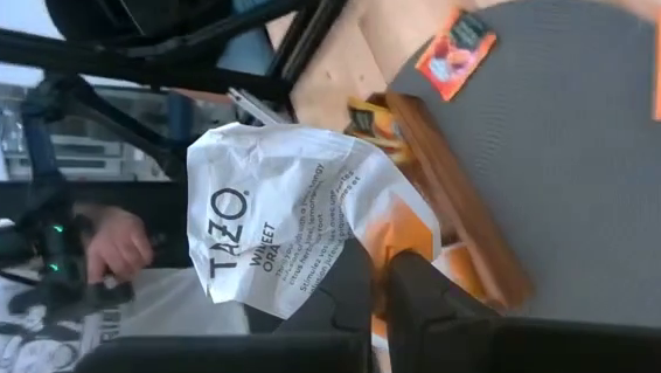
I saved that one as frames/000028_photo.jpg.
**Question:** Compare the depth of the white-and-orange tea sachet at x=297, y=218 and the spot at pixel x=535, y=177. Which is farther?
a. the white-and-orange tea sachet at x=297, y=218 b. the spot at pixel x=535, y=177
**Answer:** b.

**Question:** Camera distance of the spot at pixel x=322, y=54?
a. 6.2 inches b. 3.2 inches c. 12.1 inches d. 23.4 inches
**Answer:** d.

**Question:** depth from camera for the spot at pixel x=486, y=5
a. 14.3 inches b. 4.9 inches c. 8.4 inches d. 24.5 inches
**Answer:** a.

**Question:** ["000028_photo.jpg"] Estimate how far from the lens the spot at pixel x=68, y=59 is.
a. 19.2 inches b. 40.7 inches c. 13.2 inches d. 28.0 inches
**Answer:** a.

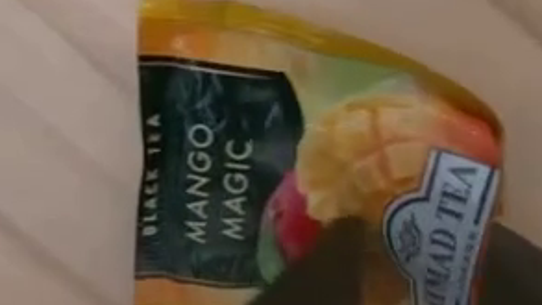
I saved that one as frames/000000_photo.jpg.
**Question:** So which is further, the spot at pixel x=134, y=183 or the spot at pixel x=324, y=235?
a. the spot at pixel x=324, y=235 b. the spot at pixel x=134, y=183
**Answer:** b.

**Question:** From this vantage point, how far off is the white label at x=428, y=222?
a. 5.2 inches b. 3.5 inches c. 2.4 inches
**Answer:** b.

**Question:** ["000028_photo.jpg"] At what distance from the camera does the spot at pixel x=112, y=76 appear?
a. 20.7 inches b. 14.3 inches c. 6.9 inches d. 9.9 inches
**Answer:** a.

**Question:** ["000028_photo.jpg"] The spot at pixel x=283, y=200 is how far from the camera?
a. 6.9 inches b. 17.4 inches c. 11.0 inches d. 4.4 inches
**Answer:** d.

